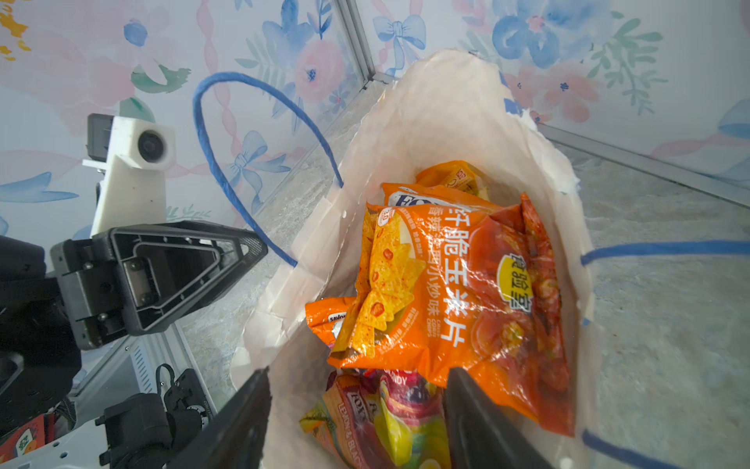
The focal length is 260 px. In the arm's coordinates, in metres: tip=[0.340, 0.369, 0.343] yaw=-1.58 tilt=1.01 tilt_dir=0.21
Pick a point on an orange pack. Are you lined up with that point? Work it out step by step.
Orange pack: pixel (451, 306)
Going straight down, the gripper lands at: (405, 386)
Error right in the picture ≈ 0.041 m
Error up in the picture ≈ 0.040 m
Picture right, in the arm's axes = (cos(yaw), sin(yaw)) = (cos(-1.58), sin(-1.58)) = (-0.009, -1.000)
Picture up, in the arm's axes = (-sin(yaw), cos(yaw)) = (1.000, -0.009)
Move = error right × picture right + error up × picture up = 0.041 × (-0.009, -1.000) + 0.040 × (1.000, -0.009) = (0.040, -0.041) m
Target = tip + move = (0.340, 0.369) + (0.040, -0.041) = (0.380, 0.328) m
Length of the move = √(0.040² + (-0.041)²) = 0.057 m
Lined up (within 0.02 m)? 0.057 ≥ 0.02, so no
